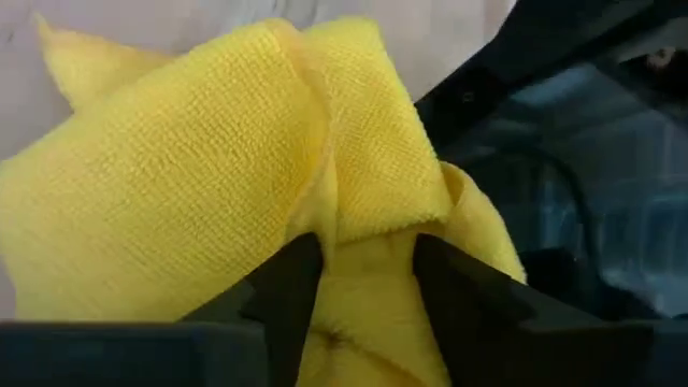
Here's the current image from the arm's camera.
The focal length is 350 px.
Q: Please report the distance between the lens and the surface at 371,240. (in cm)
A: 10.2 cm
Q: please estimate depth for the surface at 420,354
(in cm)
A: 9.0 cm
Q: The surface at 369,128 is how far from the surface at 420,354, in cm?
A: 6.1 cm
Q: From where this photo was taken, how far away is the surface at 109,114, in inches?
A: 3.5 in
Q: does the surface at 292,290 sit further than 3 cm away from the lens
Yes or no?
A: yes
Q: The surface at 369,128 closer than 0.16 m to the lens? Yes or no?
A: yes
